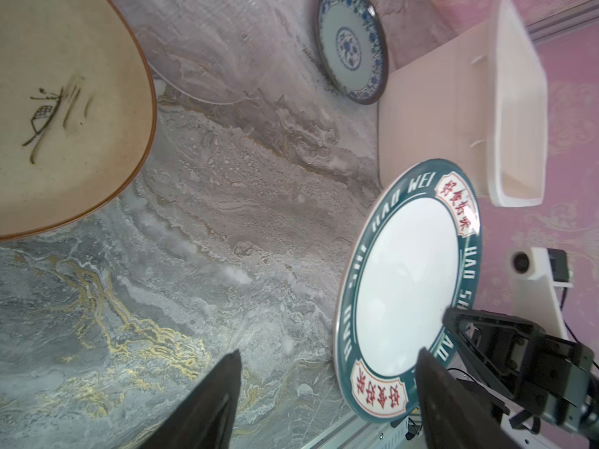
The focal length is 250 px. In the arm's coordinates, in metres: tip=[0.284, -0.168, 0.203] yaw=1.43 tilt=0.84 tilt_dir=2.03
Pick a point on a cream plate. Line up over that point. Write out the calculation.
Cream plate: at (49, 117)
Going straight down, the gripper lands at: (185, 274)
Gap right in the picture: about -0.082 m
Gap up in the picture: about 0.116 m
Picture right, in the arm's axes = (cos(yaw), sin(yaw)) = (cos(1.43), sin(1.43)) = (0.140, 0.990)
Picture up, in the arm's axes = (-sin(yaw), cos(yaw)) = (-0.990, 0.140)
Move = gap right * picture right + gap up * picture up = -0.082 * (0.140, 0.990) + 0.116 * (-0.990, 0.140) = (-0.126, -0.065) m
New position = tip + move = (0.284, -0.168) + (-0.126, -0.065) = (0.158, -0.233) m
Distance to move = sqrt((-0.126)^2 + (-0.065)^2) = 0.142 m
Lined up before the move (within 0.02 m)? 0.142 >= 0.02, so no
